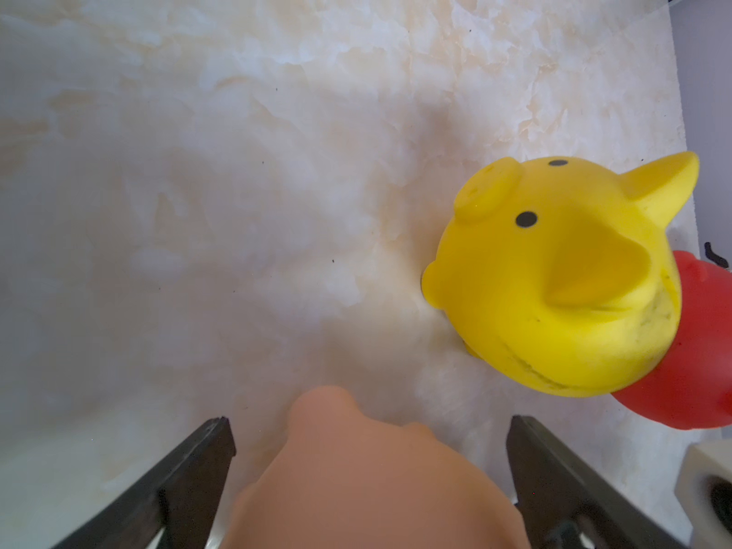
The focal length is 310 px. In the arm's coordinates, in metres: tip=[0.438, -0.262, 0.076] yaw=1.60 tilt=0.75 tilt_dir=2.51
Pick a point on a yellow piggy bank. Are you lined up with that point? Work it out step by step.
Yellow piggy bank: pixel (551, 277)
Spot straight below the gripper: (303, 386)
Offset right in the image ≈ 0.065 m
Offset up in the image ≈ 0.047 m
Image right, in the arm's axes = (cos(yaw), sin(yaw)) = (cos(1.60), sin(1.60)) = (-0.029, 1.000)
Image up, in the arm's axes = (-sin(yaw), cos(yaw)) = (-1.000, -0.029)
Move = offset right × image right + offset up × image up = 0.065 × (-0.029, 1.000) + 0.047 × (-1.000, -0.029) = (-0.049, 0.064) m
Target = tip + move = (0.438, -0.262) + (-0.049, 0.064) = (0.389, -0.198) m
Length of the move = √((-0.049)² + 0.064²) = 0.081 m
Lined up (within 0.02 m)? 0.081 ≥ 0.02, so no
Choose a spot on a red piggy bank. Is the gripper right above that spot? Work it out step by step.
Red piggy bank: pixel (716, 382)
Spot straight below the gripper: (303, 386)
Offset right in the image ≈ 0.236 m
Offset up in the image ≈ -0.009 m
Image right, in the arm's axes = (cos(yaw), sin(yaw)) = (cos(1.60), sin(1.60)) = (-0.029, 1.000)
Image up, in the arm's axes = (-sin(yaw), cos(yaw)) = (-1.000, -0.029)
Move = offset right × image right + offset up × image up = 0.236 × (-0.029, 1.000) + (-0.009) × (-1.000, -0.029) = (0.002, 0.236) m
Target = tip + move = (0.438, -0.262) + (0.002, 0.236) = (0.440, -0.026) m
Length of the move = √(0.002² + 0.236²) = 0.236 m
Lined up (within 0.02 m)? 0.236 ≥ 0.02, so no
